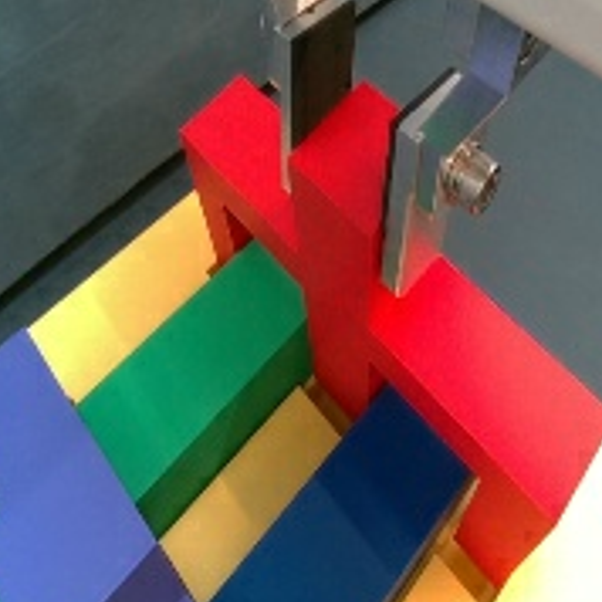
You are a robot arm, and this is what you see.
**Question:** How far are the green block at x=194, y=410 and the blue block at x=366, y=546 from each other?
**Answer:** 6.8 cm

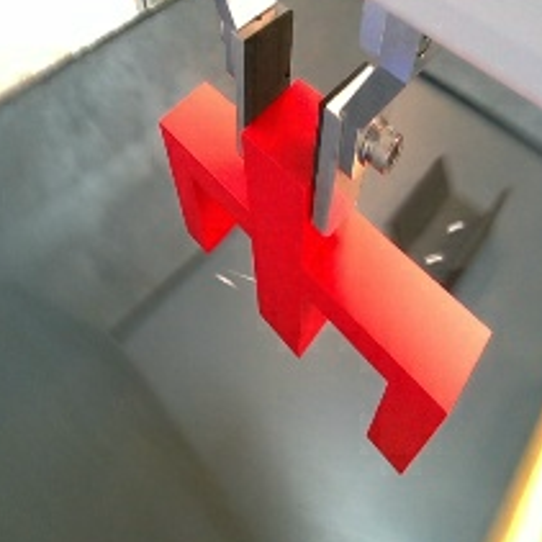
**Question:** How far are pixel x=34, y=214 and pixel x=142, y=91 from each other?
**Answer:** 15.0 cm

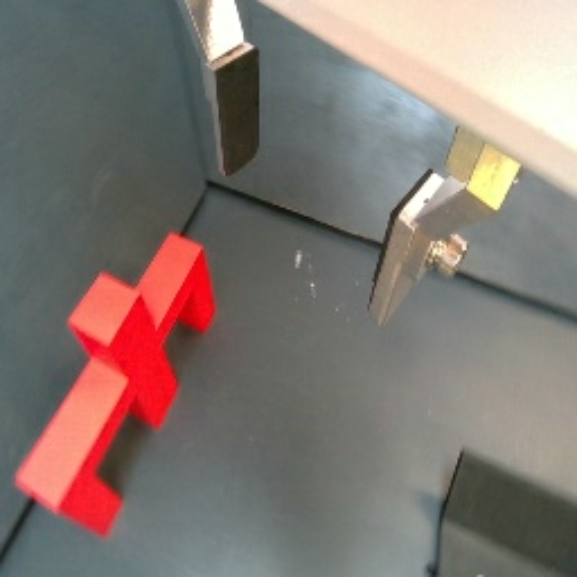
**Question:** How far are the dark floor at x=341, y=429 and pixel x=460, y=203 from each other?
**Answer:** 20.7 cm

